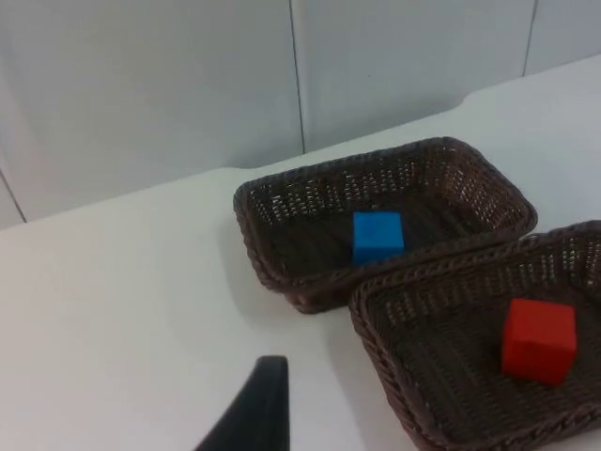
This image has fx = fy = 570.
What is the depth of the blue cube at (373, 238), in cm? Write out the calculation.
True span: about 5.2 cm
Opposite edges: (352, 238), (404, 238)
Span in the image = 404 - 352 = 52 px
Depth = focal length * true span / span in the image = 570 * 5.2 / 52 = 57.0 cm
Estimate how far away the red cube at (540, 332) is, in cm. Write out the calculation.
True span: about 6.7 cm
Opposite edges: (533, 380), (546, 302)
Span in the image = sqrt((546 - 533)^2 + (380 - 302)^2) = 79 px
Depth = focal length * true span / span in the image = 570 * 6.7 / 79 = 48.3 cm
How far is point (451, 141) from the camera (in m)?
0.70
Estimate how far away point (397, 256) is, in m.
0.55
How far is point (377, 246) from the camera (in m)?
0.57
